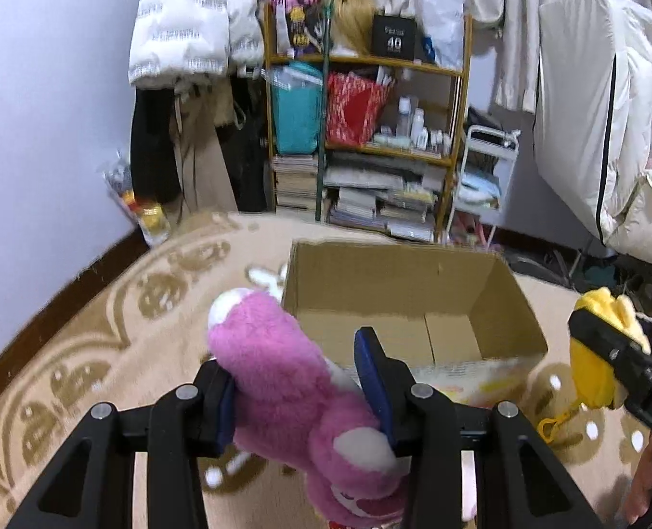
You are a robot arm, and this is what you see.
closer one (the open cardboard box at pixel (410, 310), the pink plush bear at pixel (292, 397)) - the pink plush bear
range to the patterned rug at pixel (81, 362) - 28 cm
dist the pink plush bear at pixel (292, 397) to the open cardboard box at pixel (410, 310) - 31 cm
Euclidean distance the patterned rug at pixel (81, 362) to pixel (388, 232) - 108 cm
pixel (422, 391) → pixel (546, 329) length - 44 cm
